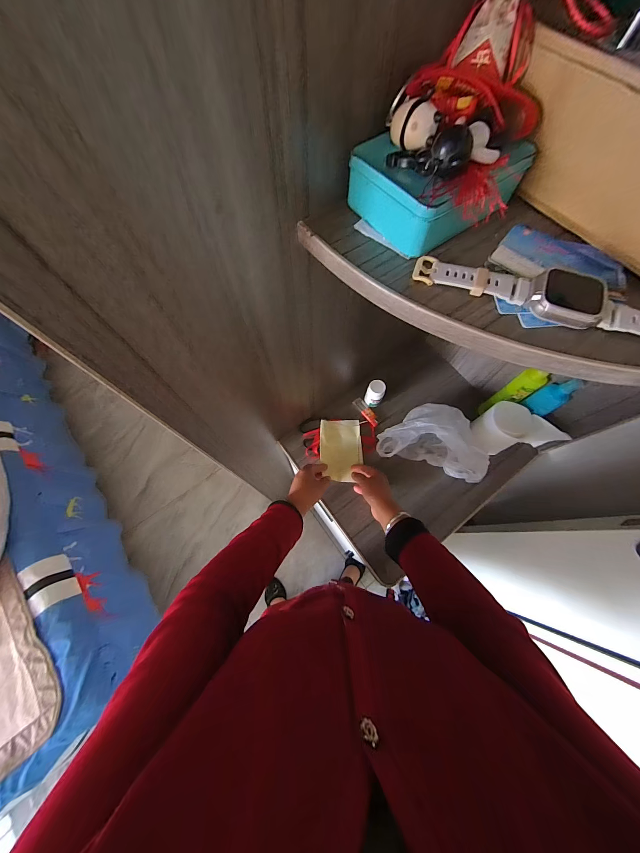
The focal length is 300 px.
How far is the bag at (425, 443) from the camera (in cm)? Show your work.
Opposite edges: (378, 435), (488, 467)
Physical size ≈ 24.1 cm
Size in pixels = √((488 - 378)² + (467 - 435)²) = 115 px
Distance = focal length · physical size / size in pixels = 300 · 24.1 / 115 = 62.9 cm
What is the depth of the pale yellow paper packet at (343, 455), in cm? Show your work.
Opposite edges: (341, 420), (341, 482)
Physical size ≈ 13.6 cm
Size in pixels = 482 - 420 = 62 px
Distance = focal length · physical size / size in pixels = 300 · 13.6 / 62 = 65.8 cm
